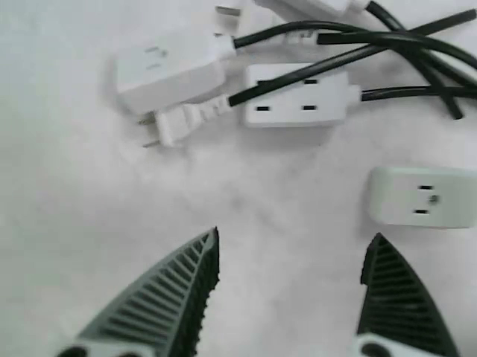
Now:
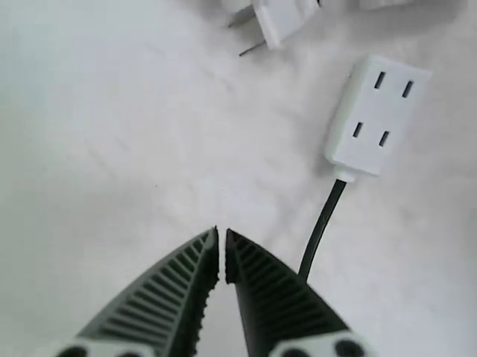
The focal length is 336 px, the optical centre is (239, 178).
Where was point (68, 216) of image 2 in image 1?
out of view
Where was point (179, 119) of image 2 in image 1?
[89, 191]
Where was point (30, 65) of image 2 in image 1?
out of view
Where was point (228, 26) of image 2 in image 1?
[139, 122]
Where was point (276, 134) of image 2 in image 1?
[171, 216]
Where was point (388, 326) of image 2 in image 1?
out of view
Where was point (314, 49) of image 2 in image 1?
[208, 151]
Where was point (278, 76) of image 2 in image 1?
[176, 168]
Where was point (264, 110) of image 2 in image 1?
[162, 194]
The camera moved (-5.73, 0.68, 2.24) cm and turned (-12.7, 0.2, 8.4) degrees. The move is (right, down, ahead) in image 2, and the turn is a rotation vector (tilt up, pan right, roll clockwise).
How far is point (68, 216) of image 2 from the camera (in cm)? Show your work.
In image 1: out of view, so can't triangulate
Depth by eye ≈ 18.5 cm
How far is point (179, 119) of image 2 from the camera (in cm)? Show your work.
In image 1: (89, 191)
Lens distortion: small
Corrected for the turn = (89, 191) rotated by (12.7, -0.2, -8.4) degrees = (84, 138)
Disparity in x = 84 - 179 = -95 px
Pixels from centre = 84 - 239 = -155 px
Depth = (focal length * move right - pixels from centre * move ahead) / disparity = (336 * (-5.73) - (-155) * 2.24) / (-95) = (-1925.28 - (-347.2)) / (-95) = -1578.08 / (-95) = 16.6 cm
